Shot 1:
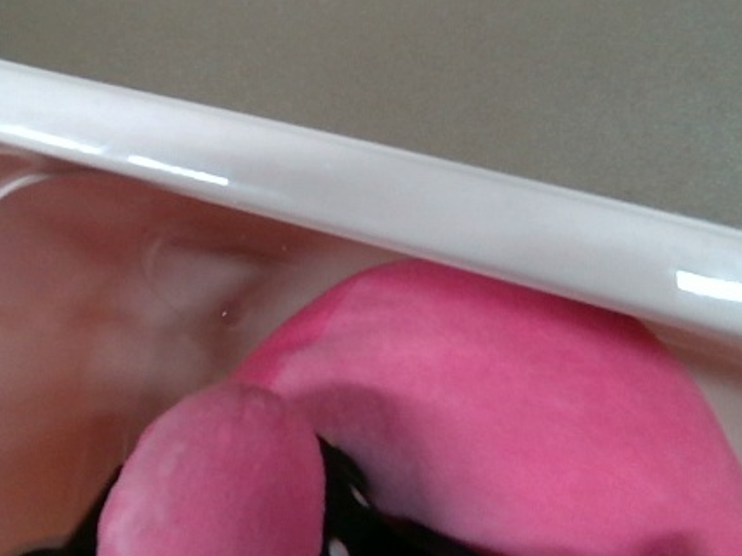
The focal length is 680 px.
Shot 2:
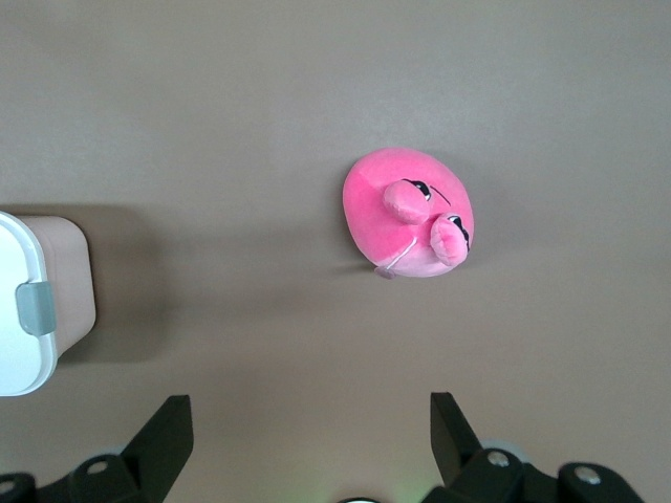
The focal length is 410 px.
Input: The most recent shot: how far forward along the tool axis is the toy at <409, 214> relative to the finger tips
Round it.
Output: Approx. 26 centimetres
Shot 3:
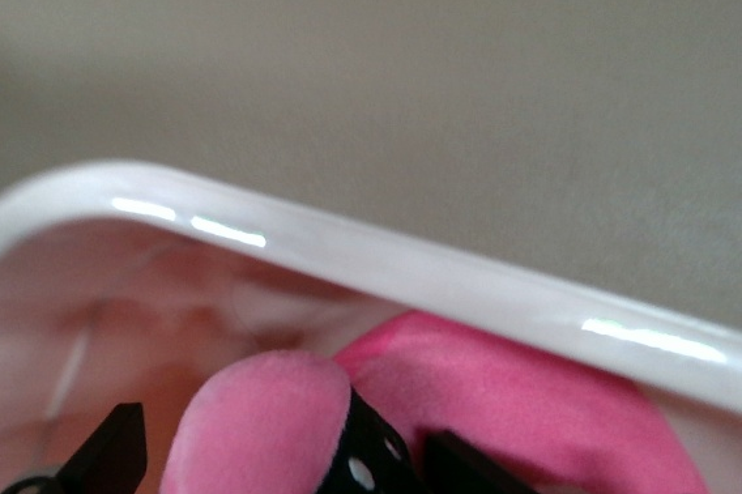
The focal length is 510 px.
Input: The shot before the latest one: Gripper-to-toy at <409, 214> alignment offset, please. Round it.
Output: Right 9 centimetres, up 7 centimetres
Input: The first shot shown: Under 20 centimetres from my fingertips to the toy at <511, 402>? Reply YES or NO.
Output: YES
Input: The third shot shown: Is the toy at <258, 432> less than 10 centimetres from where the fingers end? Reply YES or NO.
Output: YES
